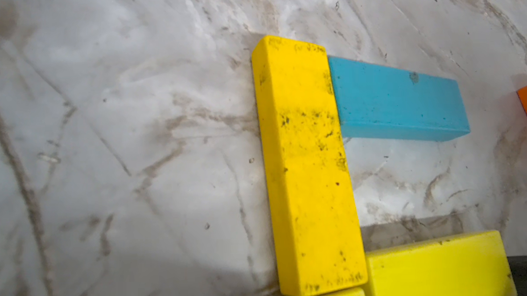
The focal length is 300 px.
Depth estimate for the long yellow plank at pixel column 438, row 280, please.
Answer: 12 cm
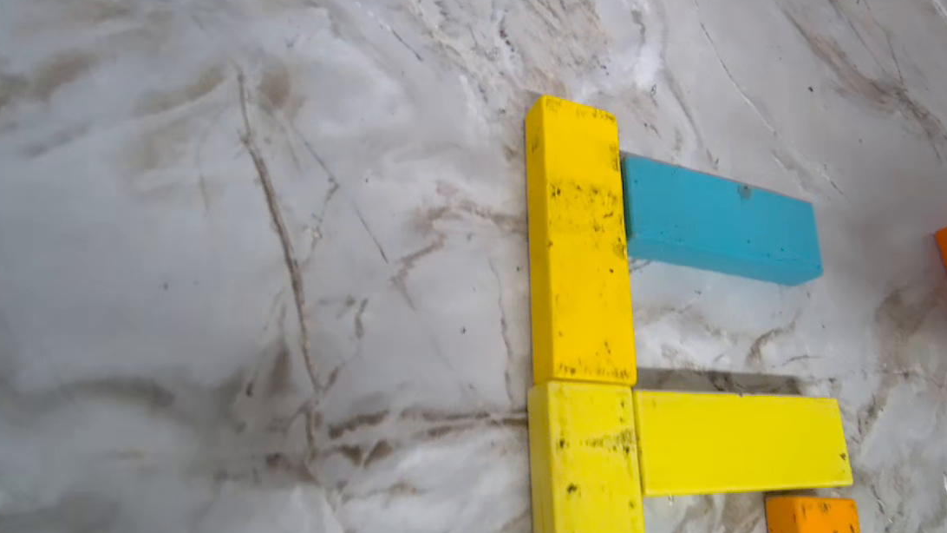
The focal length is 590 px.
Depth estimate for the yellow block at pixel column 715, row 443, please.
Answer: 19 cm
